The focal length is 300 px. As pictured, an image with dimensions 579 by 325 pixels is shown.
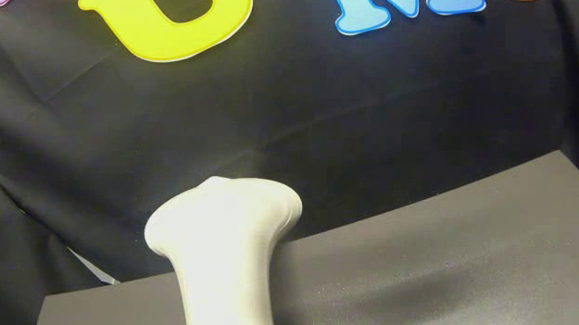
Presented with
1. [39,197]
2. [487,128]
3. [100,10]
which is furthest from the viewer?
[487,128]

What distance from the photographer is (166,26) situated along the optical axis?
19.99 inches

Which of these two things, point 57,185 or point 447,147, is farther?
point 447,147

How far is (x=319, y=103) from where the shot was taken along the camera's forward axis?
647 mm

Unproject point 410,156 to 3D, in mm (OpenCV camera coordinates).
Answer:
(304, -26, 724)

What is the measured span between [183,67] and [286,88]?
214 millimetres

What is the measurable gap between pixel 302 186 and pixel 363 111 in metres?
0.248

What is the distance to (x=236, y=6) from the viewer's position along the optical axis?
521 millimetres

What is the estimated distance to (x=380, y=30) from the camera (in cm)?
55.5

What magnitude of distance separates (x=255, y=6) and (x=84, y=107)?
41.7cm

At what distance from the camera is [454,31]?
540mm

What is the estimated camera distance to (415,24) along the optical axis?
21.38 inches

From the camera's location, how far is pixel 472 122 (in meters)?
0.679

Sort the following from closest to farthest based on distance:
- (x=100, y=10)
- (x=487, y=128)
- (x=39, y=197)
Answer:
(x=100, y=10), (x=39, y=197), (x=487, y=128)

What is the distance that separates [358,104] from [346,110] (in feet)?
0.100

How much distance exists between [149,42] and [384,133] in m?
0.551

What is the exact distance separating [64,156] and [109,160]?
11.2 cm

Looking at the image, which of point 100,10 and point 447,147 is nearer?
point 100,10

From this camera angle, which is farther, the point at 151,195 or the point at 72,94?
the point at 151,195

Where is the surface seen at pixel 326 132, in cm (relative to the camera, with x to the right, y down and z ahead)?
(8.4, -7.8, 67.7)

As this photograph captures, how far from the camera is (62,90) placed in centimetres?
48.8

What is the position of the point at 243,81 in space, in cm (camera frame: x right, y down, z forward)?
(-8.9, -19.2, 60.1)

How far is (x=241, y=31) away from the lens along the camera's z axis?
54.8cm
